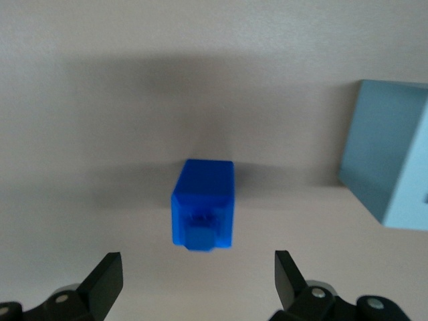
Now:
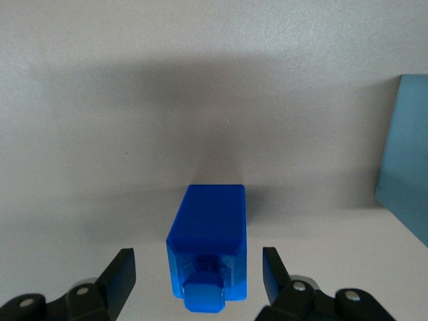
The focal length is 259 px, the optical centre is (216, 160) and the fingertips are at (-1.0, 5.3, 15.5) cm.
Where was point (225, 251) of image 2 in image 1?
[218, 205]
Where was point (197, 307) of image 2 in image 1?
[194, 247]
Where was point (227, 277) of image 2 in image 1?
[217, 227]
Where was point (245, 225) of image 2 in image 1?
[234, 189]
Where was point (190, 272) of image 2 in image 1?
[189, 221]
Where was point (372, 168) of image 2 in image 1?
[336, 154]
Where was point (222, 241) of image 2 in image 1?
[216, 197]
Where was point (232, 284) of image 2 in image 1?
[221, 233]
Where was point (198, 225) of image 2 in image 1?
[196, 186]
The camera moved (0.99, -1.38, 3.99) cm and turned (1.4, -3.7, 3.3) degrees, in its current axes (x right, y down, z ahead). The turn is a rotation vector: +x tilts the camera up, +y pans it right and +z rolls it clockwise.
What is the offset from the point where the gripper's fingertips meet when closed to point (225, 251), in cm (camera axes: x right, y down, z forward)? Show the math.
In image 1: (218, 205)
Lens distortion: small
Corrected for the turn = (218, 205) rotated by (-1.4, 3.7, -3.3) degrees = (238, 211)
Parallax in y = 211 - 251 = -40 px
Pixels from centre = 211 - 160 = 51 px
Depth = (focal length * move down - pixels from centre * move ahead) / parallax = (259 * (-1.38) - 51 * 3.99) / (-40) = (-357.42 - 203.49) / (-40) = -560.91 / (-40) = 14.0 cm
Right of the camera = (x - centre x) * depth / focal length = (225 - 216) * 14.0 / 259 = 0.5 cm
Down from the camera = (y - centre y) * depth / focal length = (251 - 160) * 14.0 / 259 = 4.9 cm
Offset = (right, down, depth) - fingertips = (0.5, 4.9, 14.0) - (-1.0, 5.3, 15.5) = (1.5, -0.4, -1.5) cm
Would closing now pinch that exact spot? yes
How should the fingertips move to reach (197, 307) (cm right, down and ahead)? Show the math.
In image 1: (194, 247)
Lens distortion: small
Corrected for the turn = (194, 247) rotated by (-1.4, 3.7, -3.3) degrees = (216, 254)
Parallax in y = 254 - 307 = -53 px
Pixels from centre = 254 - 160 = 94 px
Depth = (focal length * move down - pixels from centre * move ahead) / parallax = (259 * (-1.38) - 94 * 3.99) / (-53) = (-357.42 - 375.06) / (-53) = -732.48 / (-53) = 13.8 cm
Right of the camera = (x - centre x) * depth / focal length = (197 - 216) * 13.8 / 259 = -1.0 cm
Down from the camera = (y - centre y) * depth / focal length = (307 - 160) * 13.8 / 259 = 7.8 cm
Offset = (right, down, depth) - fingertips = (-1.0, 7.8, 13.8) - (-1.0, 5.3, 15.5) = (0.0, 2.5, -1.7) cm
Would closing now pinch that exact spot? no
